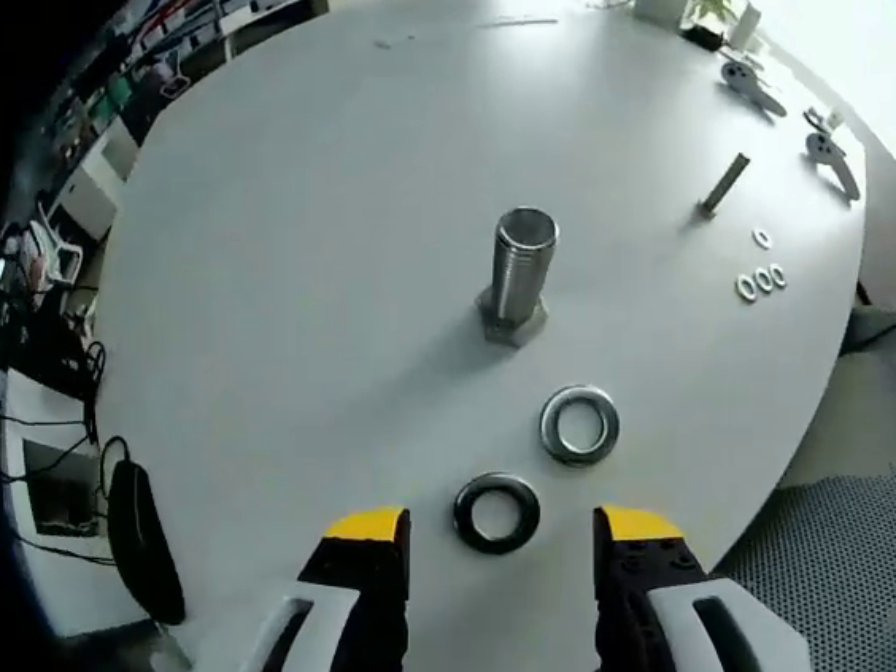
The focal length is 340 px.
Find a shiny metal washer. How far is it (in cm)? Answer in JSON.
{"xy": [577, 394], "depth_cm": 14.8}
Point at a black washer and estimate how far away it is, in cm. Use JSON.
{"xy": [507, 483], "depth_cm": 13.4}
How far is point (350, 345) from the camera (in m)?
0.151
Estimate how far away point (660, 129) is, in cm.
22.1
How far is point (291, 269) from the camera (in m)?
0.162
